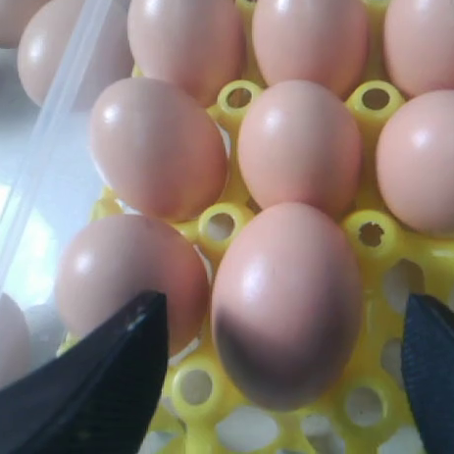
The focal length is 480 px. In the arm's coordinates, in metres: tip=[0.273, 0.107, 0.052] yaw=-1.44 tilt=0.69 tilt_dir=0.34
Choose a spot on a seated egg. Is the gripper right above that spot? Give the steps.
Seated egg: pixel (287, 302)
Going straight down, the gripper lands at: (288, 327)
Offset right in the image ≈ 0.002 m
Offset up in the image ≈ 0.005 m
Image right, in the arm's axes = (cos(yaw), sin(yaw)) = (cos(-1.44), sin(-1.44)) = (0.130, -0.991)
Image up, in the arm's axes = (-sin(yaw), cos(yaw)) = (0.991, 0.130)
Move = offset right * image right + offset up * image up = 0.002 * (0.130, -0.991) + 0.005 * (0.991, 0.130) = (0.005, -0.001) m
New position = tip + move = (0.273, 0.107) + (0.005, -0.001) = (0.278, 0.106) m
Length of the move = sqrt(0.005^2 + (-0.001)^2) = 0.005 m
Lined up (within 0.02 m)? 0.005 < 0.02, so yes
